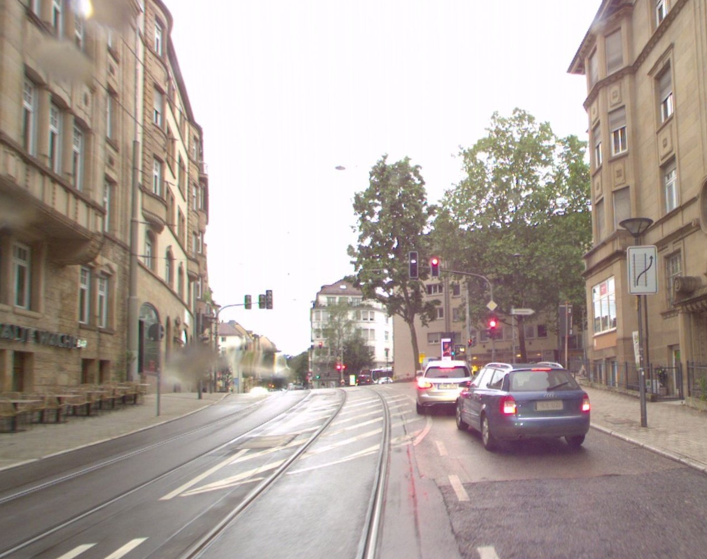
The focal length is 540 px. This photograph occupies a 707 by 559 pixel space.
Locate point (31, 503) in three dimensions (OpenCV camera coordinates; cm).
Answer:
(-361, 264, 714)

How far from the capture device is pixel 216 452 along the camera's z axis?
10164 mm

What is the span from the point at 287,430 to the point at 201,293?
33649 millimetres

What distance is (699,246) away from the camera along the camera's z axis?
15317 millimetres

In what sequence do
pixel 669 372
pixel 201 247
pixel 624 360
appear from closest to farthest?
pixel 669 372, pixel 624 360, pixel 201 247

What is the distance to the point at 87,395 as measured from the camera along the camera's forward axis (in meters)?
18.0

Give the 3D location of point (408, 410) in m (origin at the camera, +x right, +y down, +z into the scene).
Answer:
(1.70, 3.82, 15.77)

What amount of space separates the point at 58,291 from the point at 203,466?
12.7 meters

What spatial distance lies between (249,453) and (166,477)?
1.93 metres

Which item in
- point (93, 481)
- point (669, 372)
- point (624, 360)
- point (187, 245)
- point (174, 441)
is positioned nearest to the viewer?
point (93, 481)

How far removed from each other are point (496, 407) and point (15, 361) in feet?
48.3

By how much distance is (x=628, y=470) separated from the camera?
6594mm

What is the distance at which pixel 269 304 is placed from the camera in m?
38.7

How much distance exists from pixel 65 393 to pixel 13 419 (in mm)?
2994

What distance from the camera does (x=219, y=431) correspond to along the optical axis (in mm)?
13630

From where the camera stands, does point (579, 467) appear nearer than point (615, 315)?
Yes

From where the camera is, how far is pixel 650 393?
1515 centimetres

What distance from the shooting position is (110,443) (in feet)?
42.5

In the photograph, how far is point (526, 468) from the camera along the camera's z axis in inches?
280

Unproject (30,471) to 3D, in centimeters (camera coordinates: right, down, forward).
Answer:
(-499, 313, 993)

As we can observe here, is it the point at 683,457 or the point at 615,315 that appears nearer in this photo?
the point at 683,457

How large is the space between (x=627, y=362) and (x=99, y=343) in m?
19.3
